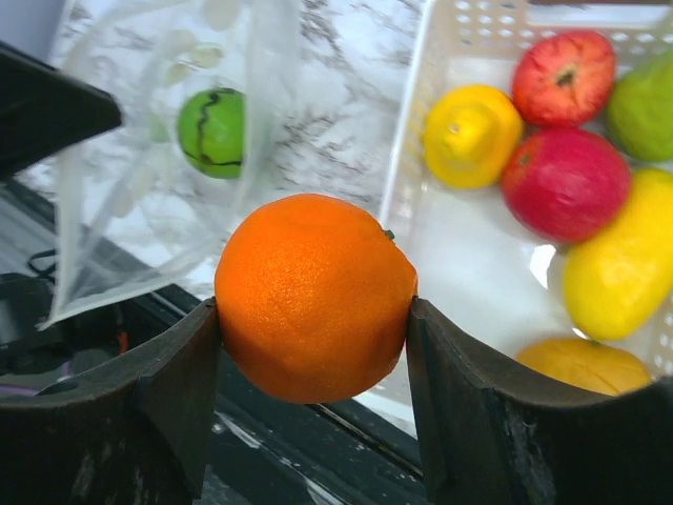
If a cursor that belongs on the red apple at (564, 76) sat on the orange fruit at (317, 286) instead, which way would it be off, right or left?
left

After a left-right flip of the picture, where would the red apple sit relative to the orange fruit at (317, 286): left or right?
left

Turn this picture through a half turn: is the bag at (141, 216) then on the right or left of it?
right

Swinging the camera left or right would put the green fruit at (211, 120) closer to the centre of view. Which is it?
left

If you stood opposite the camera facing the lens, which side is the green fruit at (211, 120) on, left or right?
right

